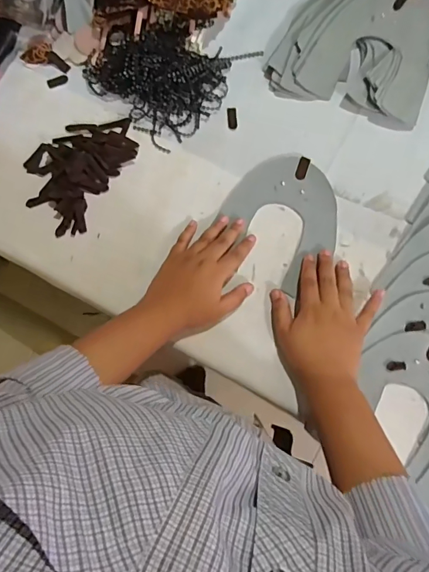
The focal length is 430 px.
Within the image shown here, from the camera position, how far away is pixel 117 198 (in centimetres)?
51.0

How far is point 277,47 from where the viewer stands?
0.557 metres

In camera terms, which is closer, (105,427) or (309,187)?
(105,427)

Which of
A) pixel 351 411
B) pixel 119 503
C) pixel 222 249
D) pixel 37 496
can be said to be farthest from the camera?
pixel 222 249

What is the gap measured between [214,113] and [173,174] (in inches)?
3.97

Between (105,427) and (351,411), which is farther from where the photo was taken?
(351,411)

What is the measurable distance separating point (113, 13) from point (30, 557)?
1.881ft

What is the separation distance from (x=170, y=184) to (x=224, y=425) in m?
0.331

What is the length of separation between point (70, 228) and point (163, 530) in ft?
1.275

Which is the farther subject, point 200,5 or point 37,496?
point 200,5

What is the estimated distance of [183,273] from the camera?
46.7 centimetres

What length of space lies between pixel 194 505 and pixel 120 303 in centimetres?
30.7

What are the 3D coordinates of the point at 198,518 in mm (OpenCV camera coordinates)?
(-8, 99, 191)

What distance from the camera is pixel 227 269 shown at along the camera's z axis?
478 millimetres

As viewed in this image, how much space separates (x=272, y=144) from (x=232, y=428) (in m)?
0.382

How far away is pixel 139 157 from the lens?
52.0 cm

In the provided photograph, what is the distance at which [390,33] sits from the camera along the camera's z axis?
55.5 centimetres

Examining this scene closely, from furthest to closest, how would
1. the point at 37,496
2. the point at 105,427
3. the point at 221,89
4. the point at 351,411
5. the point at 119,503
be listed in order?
the point at 221,89, the point at 351,411, the point at 105,427, the point at 119,503, the point at 37,496

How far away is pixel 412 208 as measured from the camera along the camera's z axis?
530 millimetres

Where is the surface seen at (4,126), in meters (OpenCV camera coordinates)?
(-0.273, -0.208, 0.523)

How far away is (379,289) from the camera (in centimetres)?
49.6

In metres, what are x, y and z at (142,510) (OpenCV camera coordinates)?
(-0.031, 0.094, 0.185)

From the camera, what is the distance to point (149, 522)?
0.182 meters
